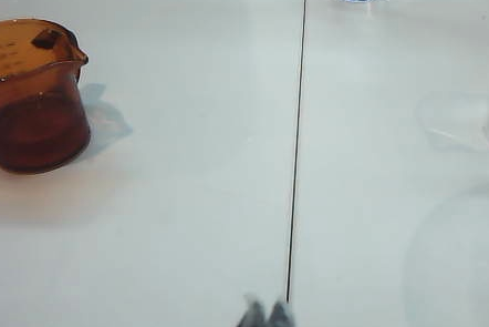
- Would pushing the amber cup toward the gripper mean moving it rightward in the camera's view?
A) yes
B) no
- A
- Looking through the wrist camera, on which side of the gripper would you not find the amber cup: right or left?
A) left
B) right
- B
